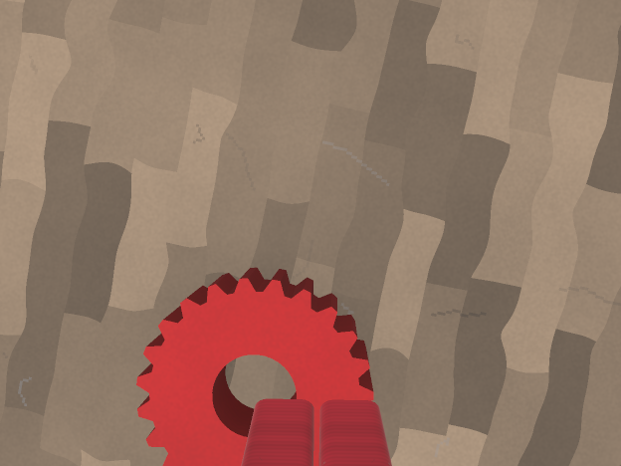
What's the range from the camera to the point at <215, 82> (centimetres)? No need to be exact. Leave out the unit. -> 15
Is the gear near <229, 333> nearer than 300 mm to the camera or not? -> yes
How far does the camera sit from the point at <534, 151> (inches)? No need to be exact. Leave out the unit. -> 6
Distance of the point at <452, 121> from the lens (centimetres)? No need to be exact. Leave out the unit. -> 15
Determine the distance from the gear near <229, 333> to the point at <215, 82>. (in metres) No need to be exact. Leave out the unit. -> 0.05
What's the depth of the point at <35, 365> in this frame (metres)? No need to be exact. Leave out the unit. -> 0.16
